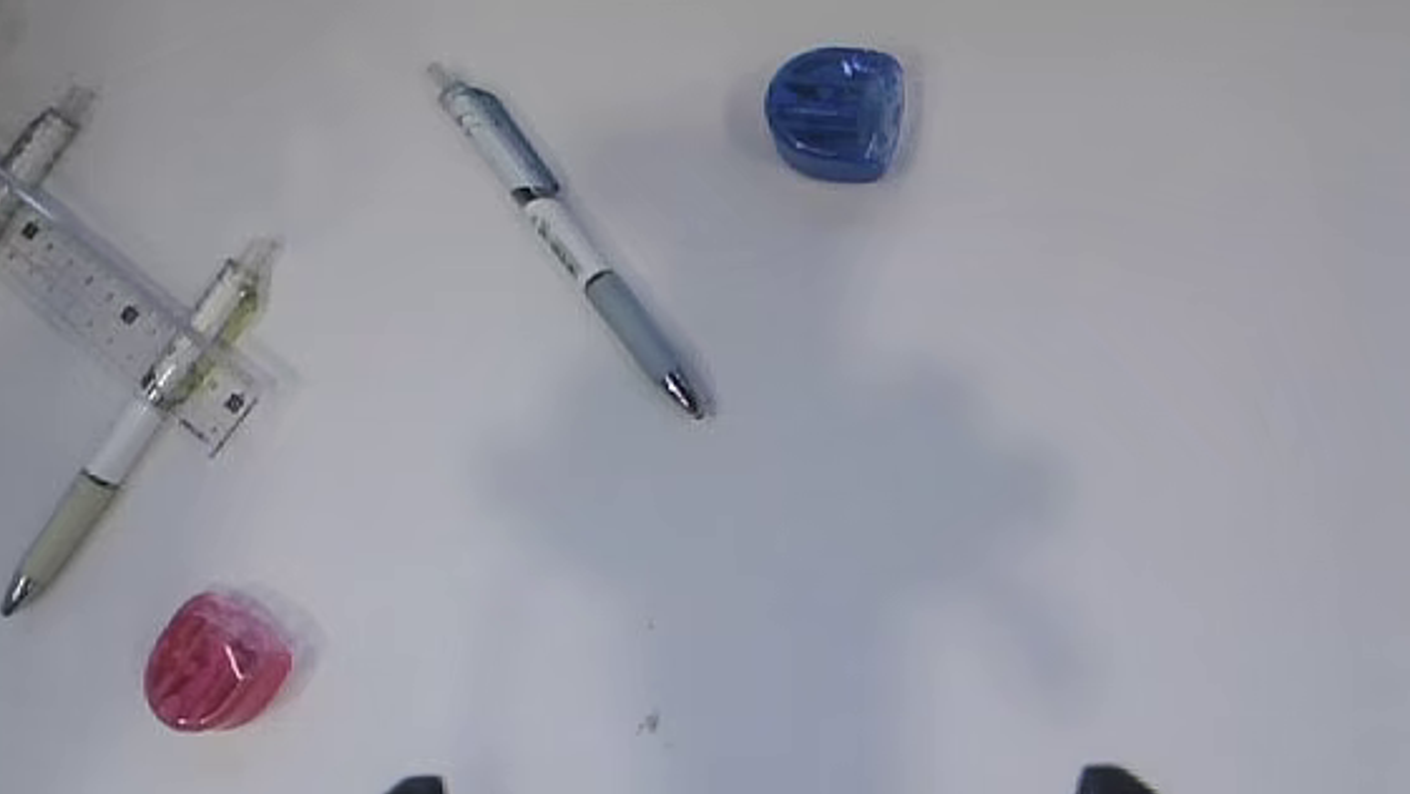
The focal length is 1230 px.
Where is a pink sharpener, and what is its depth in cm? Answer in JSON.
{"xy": [217, 662], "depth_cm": 38.3}
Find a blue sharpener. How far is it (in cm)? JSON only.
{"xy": [833, 114], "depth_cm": 37.5}
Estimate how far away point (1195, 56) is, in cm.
37.2
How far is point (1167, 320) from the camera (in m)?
0.365
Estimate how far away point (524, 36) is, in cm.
40.9
